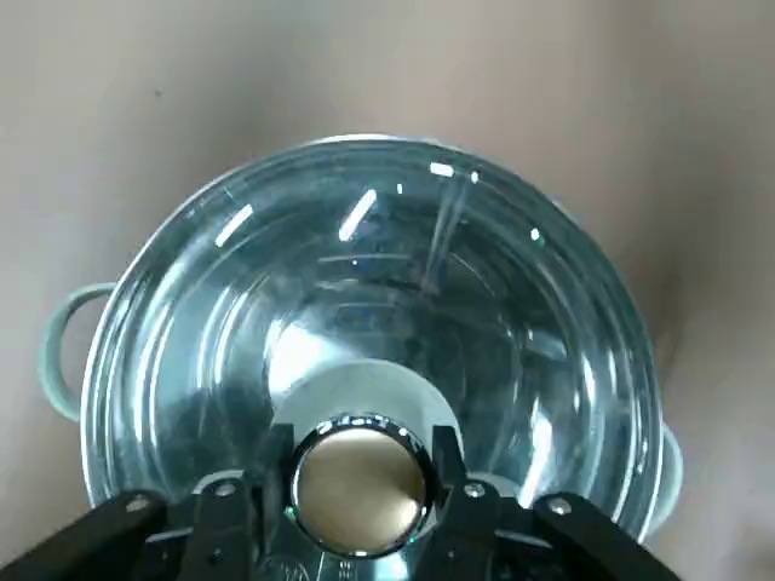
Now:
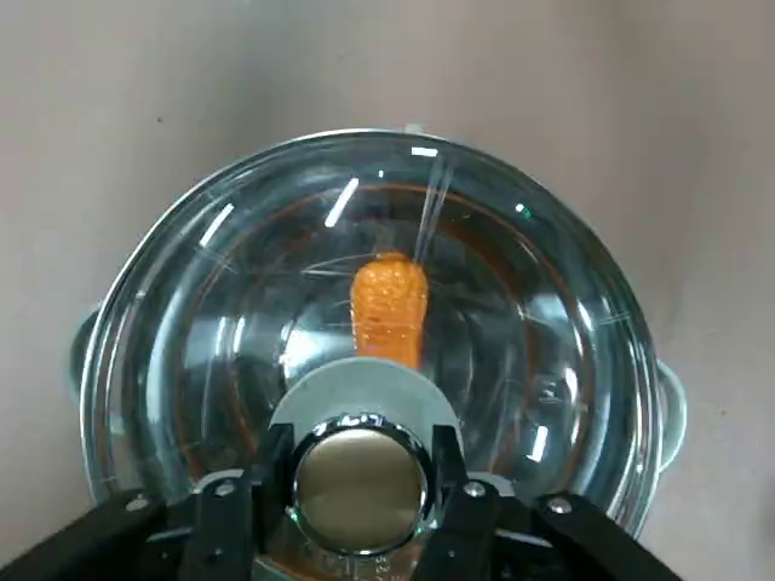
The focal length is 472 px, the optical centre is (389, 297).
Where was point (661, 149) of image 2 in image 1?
[674, 176]
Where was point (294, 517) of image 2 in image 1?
moved
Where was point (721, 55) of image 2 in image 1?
[746, 84]
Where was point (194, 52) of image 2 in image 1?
[200, 25]
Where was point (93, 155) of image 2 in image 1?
[85, 123]
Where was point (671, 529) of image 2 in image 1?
hidden
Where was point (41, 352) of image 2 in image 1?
[13, 323]
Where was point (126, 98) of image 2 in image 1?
[125, 66]
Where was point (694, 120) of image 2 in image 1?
[711, 149]
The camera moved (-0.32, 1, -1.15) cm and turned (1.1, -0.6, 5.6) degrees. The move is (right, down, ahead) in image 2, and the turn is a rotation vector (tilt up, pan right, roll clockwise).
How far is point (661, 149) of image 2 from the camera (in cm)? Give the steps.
Match in image 1: (674, 176)
Lens distortion: small
Without the rotation = (674, 176) rotated by (-1.1, 0.6, -5.6) degrees = (666, 157)
Disparity in y = 157 - 149 = 8 px, too small to triangulate
Depth ≈ 36.1 cm
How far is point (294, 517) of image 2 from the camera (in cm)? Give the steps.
Match in image 1: it moved, so can't triangulate
Depth ≈ 12.7 cm
